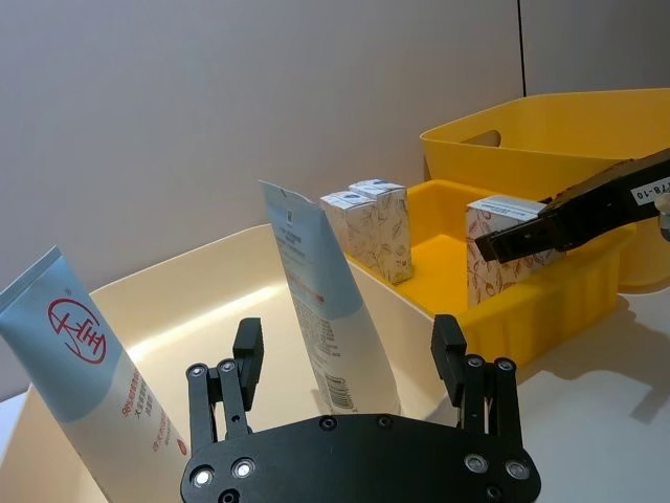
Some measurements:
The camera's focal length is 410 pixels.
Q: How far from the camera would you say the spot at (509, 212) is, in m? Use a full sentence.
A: The picture puts the spot at (509, 212) at a depth of 0.276 m.
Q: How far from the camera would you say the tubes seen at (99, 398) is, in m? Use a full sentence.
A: The picture puts the tubes seen at (99, 398) at a depth of 0.193 m.
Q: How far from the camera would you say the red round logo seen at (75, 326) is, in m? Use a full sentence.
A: The picture puts the red round logo seen at (75, 326) at a depth of 0.204 m.
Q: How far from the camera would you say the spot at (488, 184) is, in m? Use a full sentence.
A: The picture puts the spot at (488, 184) at a depth of 0.419 m.
